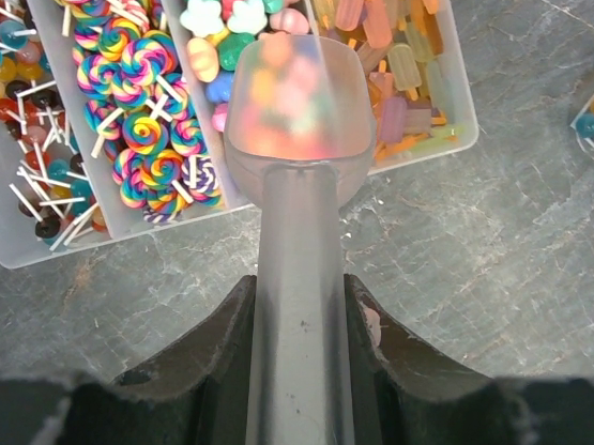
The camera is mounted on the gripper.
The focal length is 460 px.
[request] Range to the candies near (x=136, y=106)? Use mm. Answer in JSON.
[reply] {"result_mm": 276}
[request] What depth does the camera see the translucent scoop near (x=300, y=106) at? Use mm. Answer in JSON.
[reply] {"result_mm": 144}
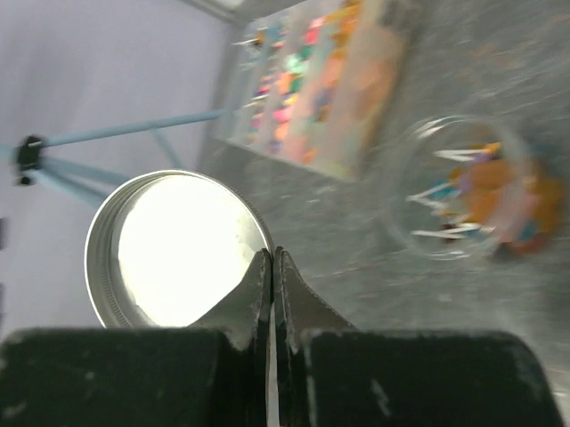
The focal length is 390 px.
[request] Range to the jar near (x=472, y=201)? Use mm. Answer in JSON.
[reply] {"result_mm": 227}
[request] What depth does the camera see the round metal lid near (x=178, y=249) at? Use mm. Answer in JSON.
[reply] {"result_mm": 158}
